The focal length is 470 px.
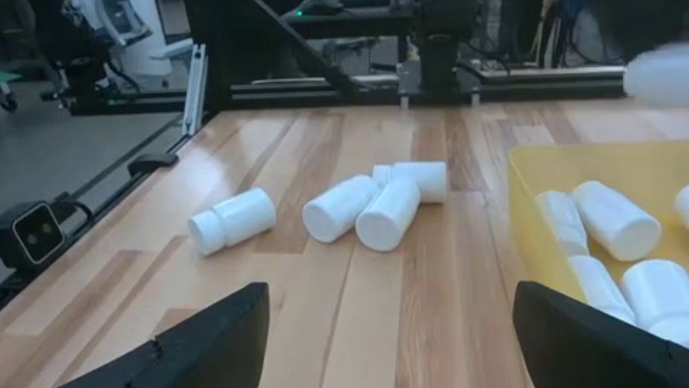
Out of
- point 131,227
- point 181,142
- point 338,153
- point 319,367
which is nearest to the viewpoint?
point 319,367

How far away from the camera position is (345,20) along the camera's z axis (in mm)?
1192

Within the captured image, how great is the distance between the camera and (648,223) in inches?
13.30

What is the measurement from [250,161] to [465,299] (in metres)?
0.346

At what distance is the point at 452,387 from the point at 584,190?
21.7 cm

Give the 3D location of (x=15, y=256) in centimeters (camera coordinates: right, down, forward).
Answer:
(-27.9, 5.3, 39.1)

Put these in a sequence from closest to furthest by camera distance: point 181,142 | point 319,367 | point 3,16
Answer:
1. point 319,367
2. point 181,142
3. point 3,16

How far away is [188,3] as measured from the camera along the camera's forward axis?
0.723 meters

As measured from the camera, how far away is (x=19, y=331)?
0.342 metres

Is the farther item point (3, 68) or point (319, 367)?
point (3, 68)

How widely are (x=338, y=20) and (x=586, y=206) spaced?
37.61 inches

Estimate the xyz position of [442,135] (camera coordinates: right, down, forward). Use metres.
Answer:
(0.129, -0.076, 0.616)

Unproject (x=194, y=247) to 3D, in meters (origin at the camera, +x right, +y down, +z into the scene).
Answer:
(-0.137, 0.049, 0.424)

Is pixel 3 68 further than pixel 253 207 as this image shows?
Yes

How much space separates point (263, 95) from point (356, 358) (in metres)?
0.571

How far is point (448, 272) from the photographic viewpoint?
1.203 feet

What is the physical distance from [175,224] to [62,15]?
1.679 feet

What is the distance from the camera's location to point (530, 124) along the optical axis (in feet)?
2.054

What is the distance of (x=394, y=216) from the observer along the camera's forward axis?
1.242 ft

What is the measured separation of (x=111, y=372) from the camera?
0.063m

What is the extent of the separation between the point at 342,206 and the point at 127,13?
3844 mm

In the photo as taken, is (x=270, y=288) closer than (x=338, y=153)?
Yes

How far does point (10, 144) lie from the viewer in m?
2.865
